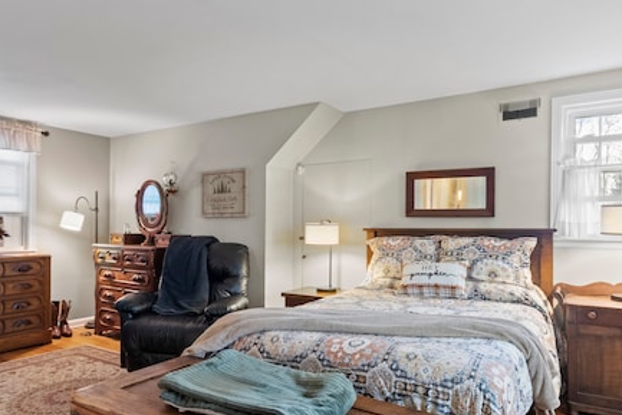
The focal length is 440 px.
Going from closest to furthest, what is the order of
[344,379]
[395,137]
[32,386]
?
[344,379] → [32,386] → [395,137]

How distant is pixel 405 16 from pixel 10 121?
4.32 metres

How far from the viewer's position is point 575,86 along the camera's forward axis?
3333 millimetres

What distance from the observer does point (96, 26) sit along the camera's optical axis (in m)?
2.61

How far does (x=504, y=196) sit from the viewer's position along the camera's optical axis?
3.53 metres

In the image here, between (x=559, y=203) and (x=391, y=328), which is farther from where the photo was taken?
(x=559, y=203)

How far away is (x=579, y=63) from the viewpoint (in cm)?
310

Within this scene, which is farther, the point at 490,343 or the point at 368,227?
the point at 368,227

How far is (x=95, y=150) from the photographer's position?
18.1 feet

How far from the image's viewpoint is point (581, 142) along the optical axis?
3.32 meters

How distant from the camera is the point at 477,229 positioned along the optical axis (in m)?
3.59

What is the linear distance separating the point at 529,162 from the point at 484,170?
0.33 metres

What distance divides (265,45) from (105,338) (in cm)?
359

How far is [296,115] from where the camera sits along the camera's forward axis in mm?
4167

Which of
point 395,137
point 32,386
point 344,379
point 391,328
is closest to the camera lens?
point 344,379

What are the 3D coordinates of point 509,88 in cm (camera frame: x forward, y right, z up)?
(356, 158, 94)

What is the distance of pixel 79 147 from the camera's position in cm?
535

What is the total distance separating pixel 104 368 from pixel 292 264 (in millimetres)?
1933

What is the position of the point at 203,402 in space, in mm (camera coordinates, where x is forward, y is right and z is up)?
(1457, -359, -656)

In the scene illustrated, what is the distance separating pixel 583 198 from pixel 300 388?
2.77 metres

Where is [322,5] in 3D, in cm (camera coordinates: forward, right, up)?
(234, 6, 104)

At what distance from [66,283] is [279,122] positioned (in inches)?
126
